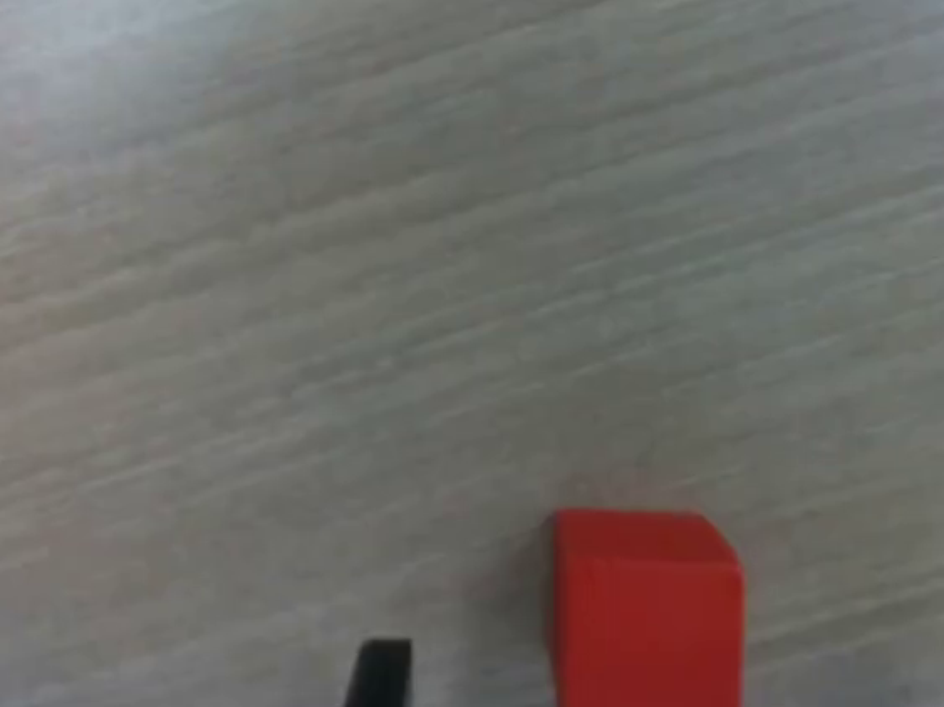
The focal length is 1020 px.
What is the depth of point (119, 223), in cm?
16.0
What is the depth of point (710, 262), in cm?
16.3
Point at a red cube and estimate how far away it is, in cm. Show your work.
Pixel: (651, 602)
Endpoints: (555, 608), (743, 608)
Apparent size = 743 - 555 = 188 px
Real size ≈ 2.6 cm
Depth = focal length · real size / apparent size = 1020 · 2.6 / 188 = 14.1 cm
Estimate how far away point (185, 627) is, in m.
0.168
